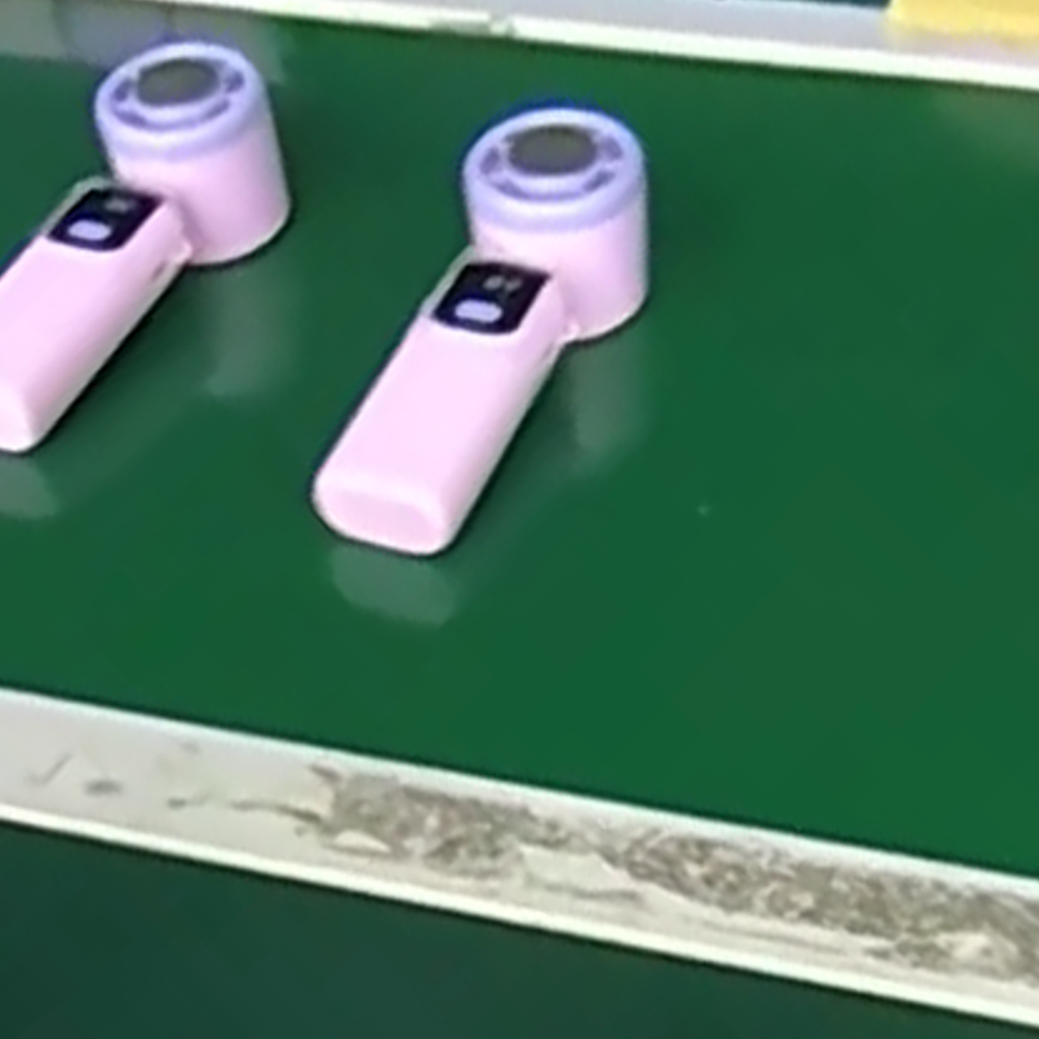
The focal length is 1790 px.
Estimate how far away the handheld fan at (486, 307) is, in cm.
55.4
